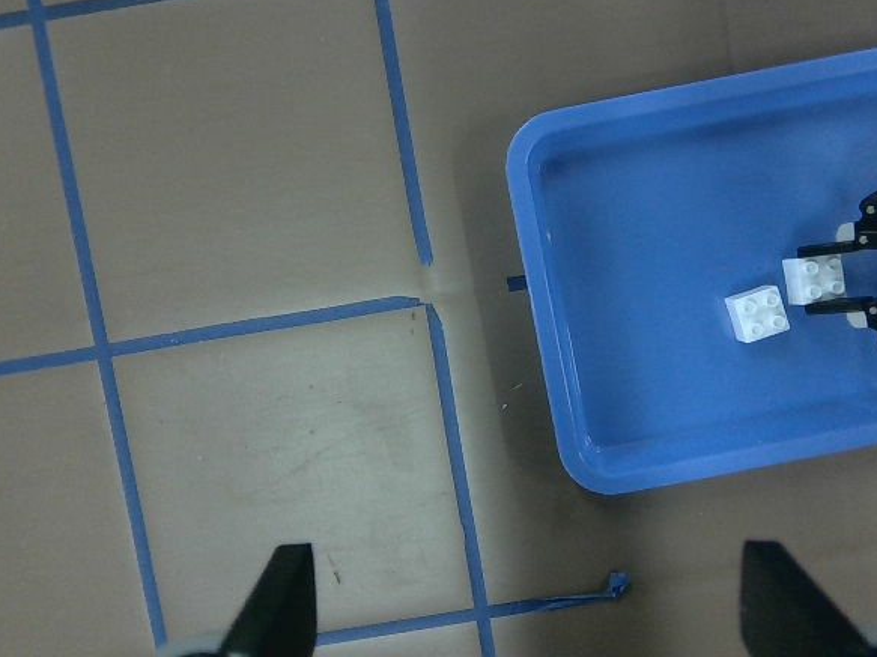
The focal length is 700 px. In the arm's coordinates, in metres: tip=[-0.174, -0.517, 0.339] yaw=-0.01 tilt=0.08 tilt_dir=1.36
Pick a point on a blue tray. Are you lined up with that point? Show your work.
Blue tray: at (662, 202)
Spot straight below the gripper: (491, 362)
Offset right in the image ~ 0.127 m
Offset up in the image ~ 0.113 m
Image right, in the arm's axes = (cos(yaw), sin(yaw)) = (cos(-0.01), sin(-0.01)) = (1.000, -0.010)
Image up, in the arm's axes = (-sin(yaw), cos(yaw)) = (0.010, 1.000)
Move = offset right * image right + offset up * image up = 0.127 * (1.000, -0.010) + 0.113 * (0.010, 1.000) = (0.128, 0.112) m
Target = tip + move = (-0.174, -0.517) + (0.128, 0.112) = (-0.046, -0.405) m
Length of the move = sqrt(0.128**2 + 0.112**2) = 0.170 m
Lined up (within 0.02 m)? 0.170 >= 0.02, so no
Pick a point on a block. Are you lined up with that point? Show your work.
Block: at (755, 310)
Spot straight below the gripper: (491, 362)
Offset right in the image ~ 0.186 m
Offset up in the image ~ 0.034 m
Image right, in the arm's axes = (cos(yaw), sin(yaw)) = (cos(-0.01), sin(-0.01)) = (1.000, -0.010)
Image up, in the arm's axes = (-sin(yaw), cos(yaw)) = (0.010, 1.000)
Move = offset right * image right + offset up * image up = 0.186 * (1.000, -0.010) + 0.034 * (0.010, 1.000) = (0.186, 0.032) m
Target = tip + move = (-0.174, -0.517) + (0.186, 0.032) = (0.012, -0.485) m
Length of the move = sqrt(0.186**2 + 0.032**2) = 0.189 m
Lined up (within 0.02 m)? 0.189 >= 0.02, so no
